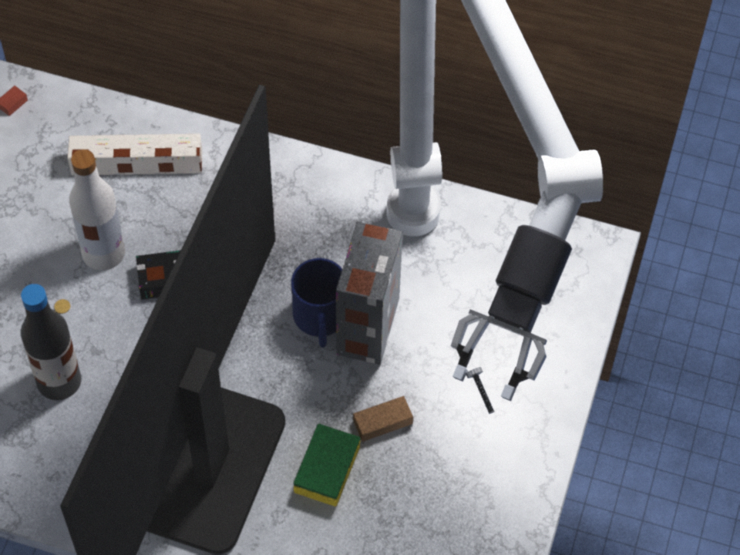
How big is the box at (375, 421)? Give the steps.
Actual size ≈ 7.4 cm
Edge pixels: (356, 428), (409, 409)
Size in pixels = sqrt((409 - 356)^2 + (428 - 409)^2) = 56 px
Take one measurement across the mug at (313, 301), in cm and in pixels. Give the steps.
Actual size ≈ 10.5 cm
Edge pixels: (310, 335), (318, 258)
Size in pixels = sqrt((318 - 310)^2 + (335 - 258)^2) = 77 px
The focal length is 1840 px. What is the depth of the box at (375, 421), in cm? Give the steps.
Depth = focal length * actual size / size in pixels = 1840 * 7.4 / 56 = 243.1 cm
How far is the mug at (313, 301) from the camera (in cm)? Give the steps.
Depth = focal length * actual size / size in pixels = 1840 * 10.5 / 77 = 250.9 cm
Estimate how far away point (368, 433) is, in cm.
238.8
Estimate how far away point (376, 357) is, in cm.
244.4
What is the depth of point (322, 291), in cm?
251.2
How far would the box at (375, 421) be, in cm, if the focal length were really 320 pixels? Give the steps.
Depth = focal length * actual size / size in pixels = 320 * 7.4 / 56 = 42.3 cm
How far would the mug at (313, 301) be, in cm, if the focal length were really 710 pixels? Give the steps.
Depth = focal length * actual size / size in pixels = 710 * 10.5 / 77 = 96.8 cm
